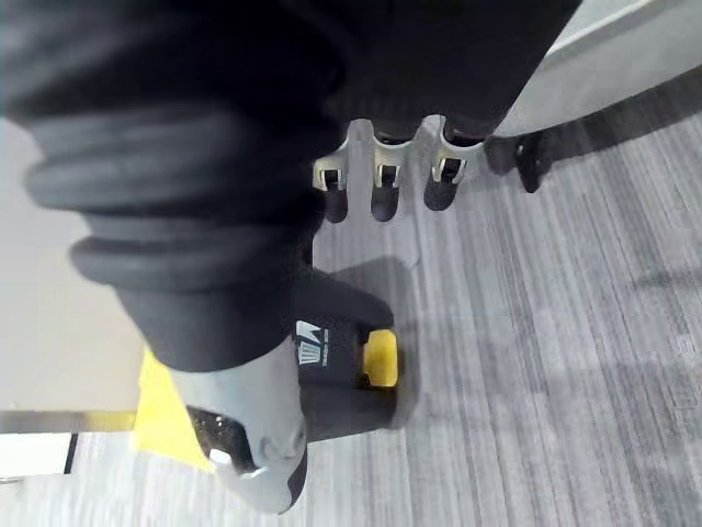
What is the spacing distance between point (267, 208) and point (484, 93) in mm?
68

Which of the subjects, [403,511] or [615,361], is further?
[403,511]

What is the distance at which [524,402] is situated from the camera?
0.560 m

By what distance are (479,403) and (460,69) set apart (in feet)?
2.122

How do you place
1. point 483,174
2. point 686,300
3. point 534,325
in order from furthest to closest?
point 483,174, point 534,325, point 686,300

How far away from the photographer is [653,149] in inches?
20.90

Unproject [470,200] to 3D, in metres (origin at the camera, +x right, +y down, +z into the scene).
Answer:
(0.286, -0.163, 0.733)

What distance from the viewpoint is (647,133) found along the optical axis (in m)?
0.541

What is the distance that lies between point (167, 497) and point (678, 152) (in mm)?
1736

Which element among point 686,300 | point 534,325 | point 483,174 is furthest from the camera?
point 483,174

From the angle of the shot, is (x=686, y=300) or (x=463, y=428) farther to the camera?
(x=463, y=428)

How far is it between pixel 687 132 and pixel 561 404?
1.538 feet

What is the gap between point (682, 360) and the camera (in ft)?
1.459

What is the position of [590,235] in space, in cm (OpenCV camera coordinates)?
(42.5, -6.5, 56.2)

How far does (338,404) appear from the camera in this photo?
0.579 meters

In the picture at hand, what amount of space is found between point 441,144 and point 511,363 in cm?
56.7

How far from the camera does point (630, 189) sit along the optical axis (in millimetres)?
539

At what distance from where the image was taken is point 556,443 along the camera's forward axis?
514mm

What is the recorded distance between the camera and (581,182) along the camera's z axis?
1.940ft

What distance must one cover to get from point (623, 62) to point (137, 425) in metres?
0.825

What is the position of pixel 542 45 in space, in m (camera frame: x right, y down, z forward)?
(0.044, -0.049, 0.071)

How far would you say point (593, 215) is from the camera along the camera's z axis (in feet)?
1.856

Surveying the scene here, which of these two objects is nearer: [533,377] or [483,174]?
[533,377]
